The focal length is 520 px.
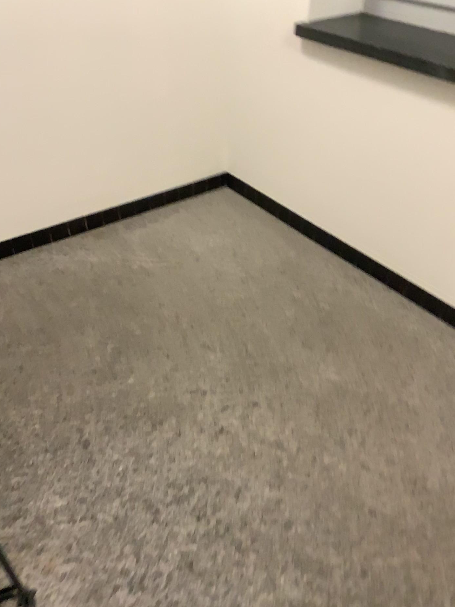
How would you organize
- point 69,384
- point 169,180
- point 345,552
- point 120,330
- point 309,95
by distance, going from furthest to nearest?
point 169,180 > point 309,95 > point 120,330 > point 69,384 > point 345,552

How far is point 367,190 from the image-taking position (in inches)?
92.3

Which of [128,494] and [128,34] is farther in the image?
[128,34]

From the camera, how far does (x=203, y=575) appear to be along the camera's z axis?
1.46 meters

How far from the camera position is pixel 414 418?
6.16 feet

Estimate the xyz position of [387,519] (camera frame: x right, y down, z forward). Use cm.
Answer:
(48, 65, 159)

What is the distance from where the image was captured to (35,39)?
7.17 ft

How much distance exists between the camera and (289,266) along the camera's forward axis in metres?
2.60

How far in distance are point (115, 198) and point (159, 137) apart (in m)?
0.41

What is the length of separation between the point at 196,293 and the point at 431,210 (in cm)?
107

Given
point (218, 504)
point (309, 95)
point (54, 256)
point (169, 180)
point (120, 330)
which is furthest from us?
point (169, 180)

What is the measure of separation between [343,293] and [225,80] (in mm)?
1344

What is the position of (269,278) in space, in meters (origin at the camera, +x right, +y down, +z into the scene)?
(0.20, -0.12, 2.52)

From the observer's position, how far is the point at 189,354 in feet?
6.97

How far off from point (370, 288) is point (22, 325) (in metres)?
1.57

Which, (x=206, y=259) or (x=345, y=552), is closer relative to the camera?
(x=345, y=552)

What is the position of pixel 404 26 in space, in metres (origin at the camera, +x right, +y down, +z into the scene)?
(0.76, -1.19, 2.24)

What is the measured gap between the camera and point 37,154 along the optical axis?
8.05 ft

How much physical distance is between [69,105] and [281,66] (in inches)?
40.3

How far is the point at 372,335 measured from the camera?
2213 millimetres

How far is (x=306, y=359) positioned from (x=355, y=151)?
3.15 feet

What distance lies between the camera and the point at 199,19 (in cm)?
262

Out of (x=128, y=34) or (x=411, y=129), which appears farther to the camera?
(x=128, y=34)
